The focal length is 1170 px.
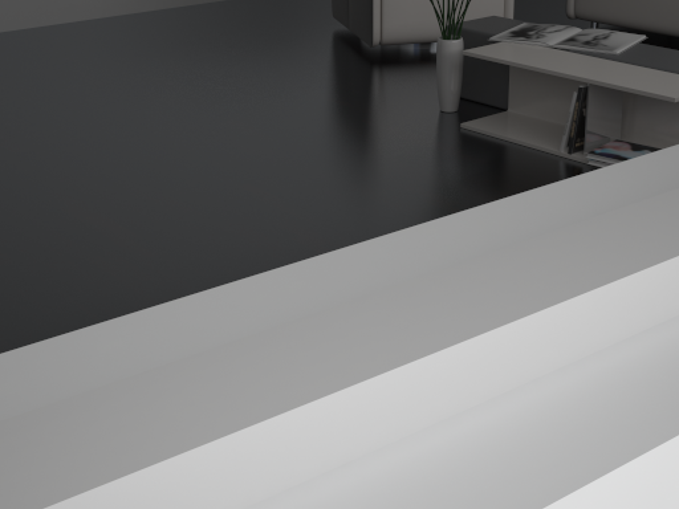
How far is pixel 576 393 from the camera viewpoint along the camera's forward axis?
95cm

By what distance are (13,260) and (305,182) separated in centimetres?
108

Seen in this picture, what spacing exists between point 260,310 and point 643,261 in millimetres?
347

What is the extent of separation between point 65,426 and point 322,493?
0.18 meters

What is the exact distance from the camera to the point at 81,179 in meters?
4.10

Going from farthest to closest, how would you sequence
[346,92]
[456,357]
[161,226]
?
[346,92]
[161,226]
[456,357]

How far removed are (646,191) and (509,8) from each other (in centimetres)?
466

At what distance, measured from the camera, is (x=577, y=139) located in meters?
4.26

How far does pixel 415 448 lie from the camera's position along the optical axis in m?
0.87

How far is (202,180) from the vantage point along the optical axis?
4.08 meters

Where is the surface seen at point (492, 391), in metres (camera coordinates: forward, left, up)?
(0.94, -0.12, -0.11)

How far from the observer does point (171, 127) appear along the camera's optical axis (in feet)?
15.4

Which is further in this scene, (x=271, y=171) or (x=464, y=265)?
(x=271, y=171)

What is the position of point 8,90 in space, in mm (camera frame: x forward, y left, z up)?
(5260, 1511, 746)

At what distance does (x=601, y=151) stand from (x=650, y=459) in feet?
8.52

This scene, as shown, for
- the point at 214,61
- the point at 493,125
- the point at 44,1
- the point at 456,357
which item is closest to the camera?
the point at 456,357

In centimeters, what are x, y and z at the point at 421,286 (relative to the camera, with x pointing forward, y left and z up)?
(99, -7, -3)

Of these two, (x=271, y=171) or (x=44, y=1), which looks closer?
(x=271, y=171)

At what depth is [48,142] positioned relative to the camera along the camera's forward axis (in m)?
4.52

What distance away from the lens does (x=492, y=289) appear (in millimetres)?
983

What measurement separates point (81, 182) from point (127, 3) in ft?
10.2

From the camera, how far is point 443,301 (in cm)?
96

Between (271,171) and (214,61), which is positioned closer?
(271,171)
